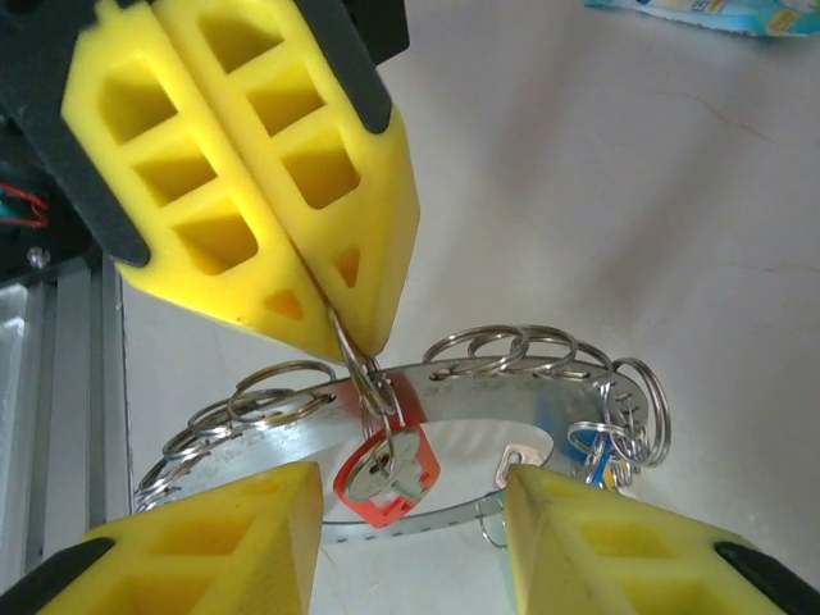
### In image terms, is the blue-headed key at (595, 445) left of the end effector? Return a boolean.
False

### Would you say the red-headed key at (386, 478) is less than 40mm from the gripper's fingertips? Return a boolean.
True

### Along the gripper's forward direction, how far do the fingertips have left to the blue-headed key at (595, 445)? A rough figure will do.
34mm

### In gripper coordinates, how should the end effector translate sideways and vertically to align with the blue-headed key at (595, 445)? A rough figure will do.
48mm right / 20mm down

